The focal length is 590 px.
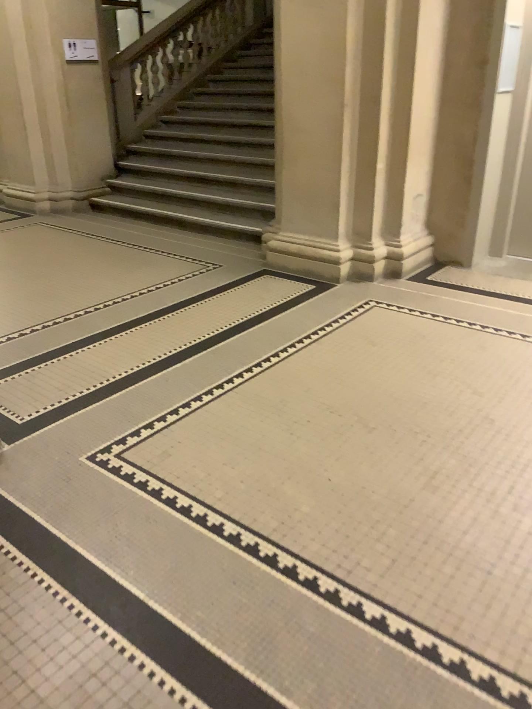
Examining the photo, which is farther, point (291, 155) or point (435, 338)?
point (291, 155)

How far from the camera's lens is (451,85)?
4320 millimetres

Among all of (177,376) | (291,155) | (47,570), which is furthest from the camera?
(291,155)

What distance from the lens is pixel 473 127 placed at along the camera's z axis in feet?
14.5

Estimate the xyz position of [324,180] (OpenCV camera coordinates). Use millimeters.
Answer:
(440, -1236, 4371)

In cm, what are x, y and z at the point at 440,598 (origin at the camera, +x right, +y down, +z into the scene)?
(53, 76, 178)

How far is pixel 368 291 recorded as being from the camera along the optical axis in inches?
169

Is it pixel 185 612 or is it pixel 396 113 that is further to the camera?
pixel 396 113

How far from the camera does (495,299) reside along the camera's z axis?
4164 mm

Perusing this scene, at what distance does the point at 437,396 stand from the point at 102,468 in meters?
1.62

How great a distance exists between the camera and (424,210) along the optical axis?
4.58 metres

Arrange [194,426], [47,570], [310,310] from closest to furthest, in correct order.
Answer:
[47,570] → [194,426] → [310,310]

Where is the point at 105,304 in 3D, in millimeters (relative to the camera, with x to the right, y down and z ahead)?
(-1119, -295, 4137)

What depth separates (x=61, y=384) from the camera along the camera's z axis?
306cm

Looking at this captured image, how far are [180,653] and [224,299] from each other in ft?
9.29

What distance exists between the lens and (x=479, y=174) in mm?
4551

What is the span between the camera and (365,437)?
2.59 m

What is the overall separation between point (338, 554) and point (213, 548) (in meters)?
0.42

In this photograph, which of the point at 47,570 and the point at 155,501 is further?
the point at 155,501

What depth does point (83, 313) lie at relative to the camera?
3.99 metres

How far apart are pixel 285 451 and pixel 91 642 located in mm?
1094

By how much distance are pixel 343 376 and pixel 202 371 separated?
0.76 meters

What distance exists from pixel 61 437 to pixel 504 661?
1909 mm
